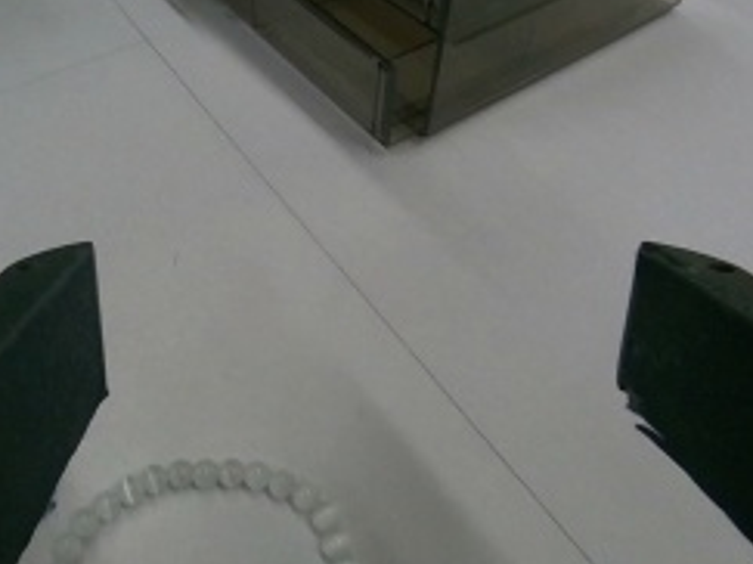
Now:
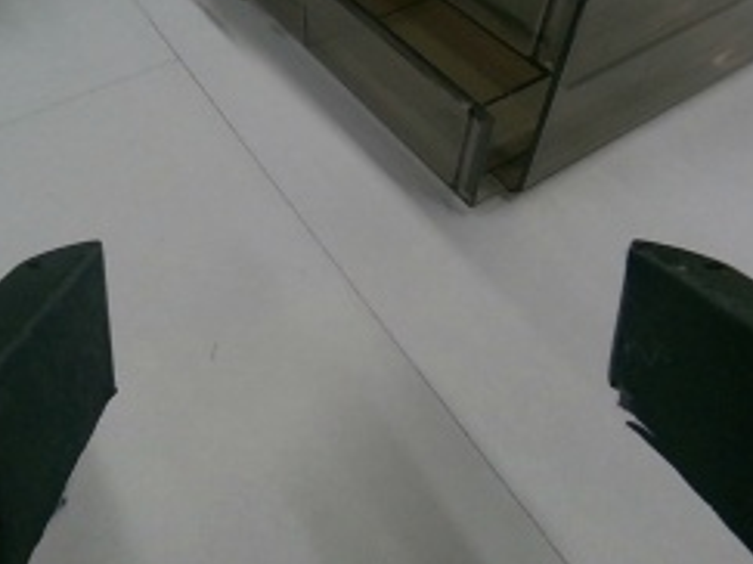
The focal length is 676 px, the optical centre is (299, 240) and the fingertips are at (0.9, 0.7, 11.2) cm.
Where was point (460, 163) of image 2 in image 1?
[374, 111]
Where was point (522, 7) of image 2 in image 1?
out of view
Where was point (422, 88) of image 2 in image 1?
[344, 52]
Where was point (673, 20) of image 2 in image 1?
out of view
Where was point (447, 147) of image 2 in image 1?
[365, 99]
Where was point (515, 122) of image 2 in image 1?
[421, 80]
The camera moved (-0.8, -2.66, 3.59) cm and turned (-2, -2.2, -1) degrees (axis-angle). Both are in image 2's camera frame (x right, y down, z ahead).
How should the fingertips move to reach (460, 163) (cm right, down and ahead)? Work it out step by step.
Same point in image 1: (374, 111)
Lens distortion: small
With the camera's turn undone = (374, 111) rotated by (2, 2.2, 1) degrees = (404, 87)
Shift in y = 87 - 163 = -76 px
Pixels from centre = 87 - 240 = -153 px
Depth = (focal length * move down - pixels from centre * move ahead) / shift = (676 * (-2.66) - (-153) * 3.59) / (-76) = (-1798.16 - (-549.27)) / (-76) = -1248.89 / (-76) = 16.4 cm
Right of the camera = (x - centre x) * depth / focal length = (460 - 299) * 16.4 / 676 = 3.9 cm
Down from the camera = (y - centre y) * depth / focal length = (163 - 240) * 16.4 / 676 = -1.9 cm
From the fingertips = (right, down, depth) - fingertips = (3.9, -1.9, 16.4) - (0.9, 0.7, 11.2) = (3.0, -2.6, 5.2) cm
Would the fingertips close on that exact spot? no
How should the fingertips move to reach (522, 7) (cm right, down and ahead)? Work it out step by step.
Same point in image 1: out of view, so can't triangulate
Depth by eye ≈ 14.7 cm
Right of the camera = (x - centre x) * depth / focal length = (522 - 299) * 14.7 / 676 = 4.8 cm
Down from the camera = (y - centre y) * depth / focal length = (7 - 240) * 14.7 / 676 = -5.1 cm
From the fingertips = (right, down, depth) - fingertips = (4.8, -5.1, 14.7) - (0.9, 0.7, 11.2) = (3.9, -5.8, 3.5) cm
Would the fingertips close on that exact spot? no
